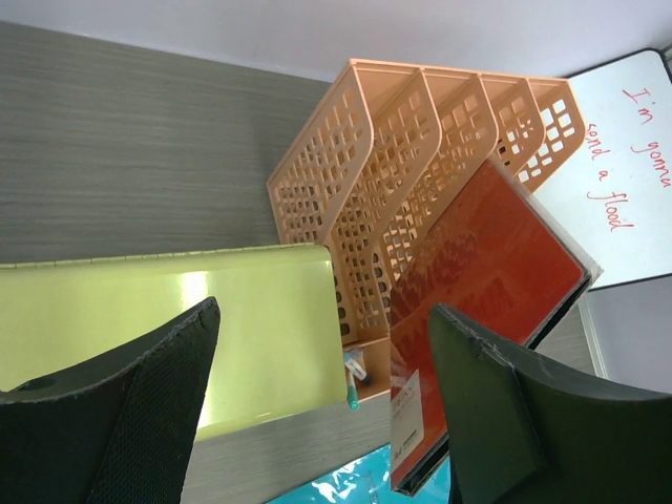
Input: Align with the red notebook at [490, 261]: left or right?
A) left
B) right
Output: B) right
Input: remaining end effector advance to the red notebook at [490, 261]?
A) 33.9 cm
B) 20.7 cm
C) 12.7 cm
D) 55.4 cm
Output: C) 12.7 cm
